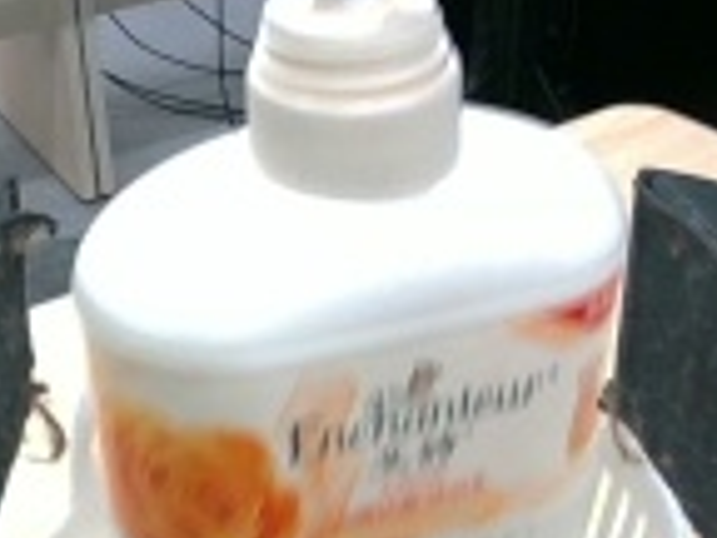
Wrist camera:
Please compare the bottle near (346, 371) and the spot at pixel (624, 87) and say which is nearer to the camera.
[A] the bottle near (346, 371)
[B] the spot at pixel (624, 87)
[A] the bottle near (346, 371)
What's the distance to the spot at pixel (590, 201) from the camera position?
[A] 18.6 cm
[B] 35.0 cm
[A] 18.6 cm
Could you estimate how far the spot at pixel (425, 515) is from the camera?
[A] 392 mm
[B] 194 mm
[B] 194 mm
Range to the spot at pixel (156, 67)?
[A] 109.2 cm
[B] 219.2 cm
[B] 219.2 cm
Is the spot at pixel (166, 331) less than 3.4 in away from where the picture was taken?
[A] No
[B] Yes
[A] No
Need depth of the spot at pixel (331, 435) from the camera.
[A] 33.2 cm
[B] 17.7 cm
[B] 17.7 cm
